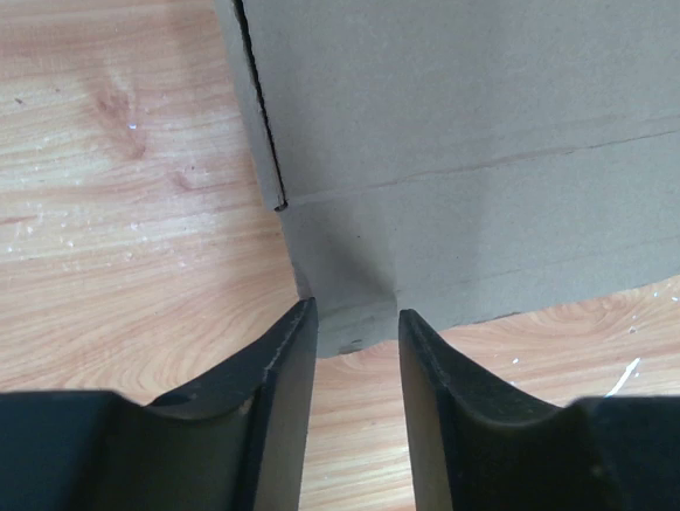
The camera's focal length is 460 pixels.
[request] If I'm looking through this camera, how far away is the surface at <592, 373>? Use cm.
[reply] Its depth is about 25.5 cm.
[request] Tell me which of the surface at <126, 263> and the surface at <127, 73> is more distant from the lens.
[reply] I'd go with the surface at <126, 263>.
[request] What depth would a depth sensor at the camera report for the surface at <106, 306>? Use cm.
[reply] About 20.0 cm.
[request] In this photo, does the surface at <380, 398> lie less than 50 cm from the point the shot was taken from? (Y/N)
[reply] Y
